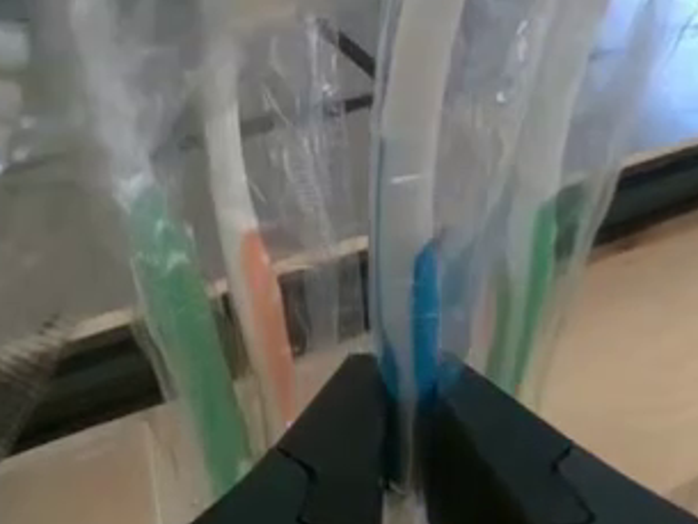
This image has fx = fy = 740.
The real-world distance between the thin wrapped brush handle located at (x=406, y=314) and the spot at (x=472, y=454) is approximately 23 mm.
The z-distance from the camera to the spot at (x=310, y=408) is 85 mm.
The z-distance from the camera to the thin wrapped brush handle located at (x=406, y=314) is 94 mm.
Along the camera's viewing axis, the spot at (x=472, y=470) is 75 mm out.
